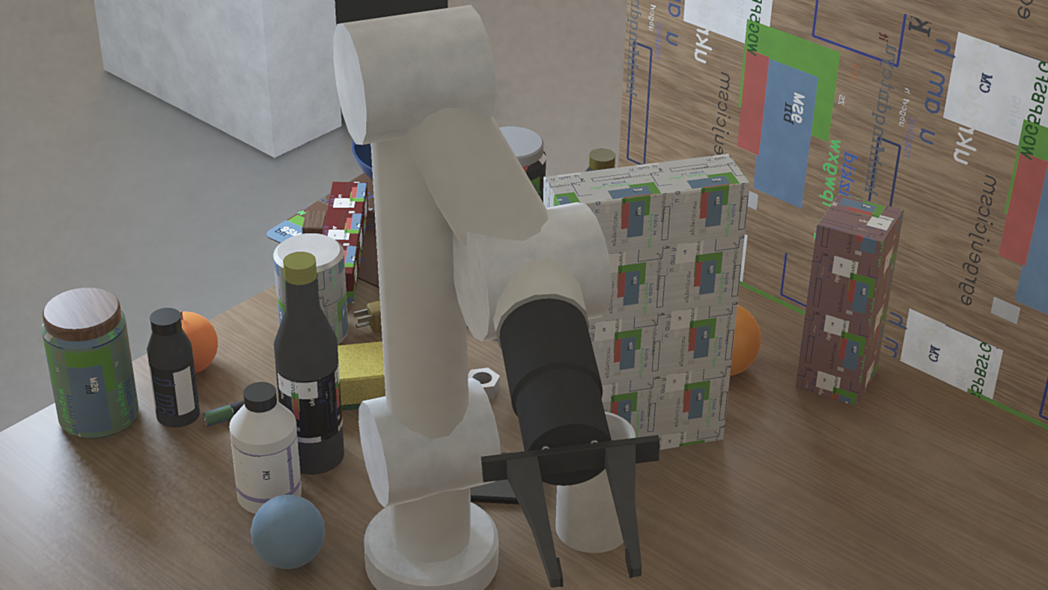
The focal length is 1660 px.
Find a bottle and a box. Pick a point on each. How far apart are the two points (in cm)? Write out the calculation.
Bottle: pixel (264, 448), depth ~ 153.3 cm
Box: pixel (848, 297), depth ~ 166.5 cm
Offset across the image ~ 58.1 cm
Depth offset = 166.5 - 153.3 = 13.2 cm
Straight-line distance = sqrt(offset across the image**2 + depth offset**2) = sqrt(58.1**2 + 13.2**2) = 59.6 cm
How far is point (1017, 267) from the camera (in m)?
1.979
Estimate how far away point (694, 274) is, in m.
1.552
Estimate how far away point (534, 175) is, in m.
1.949
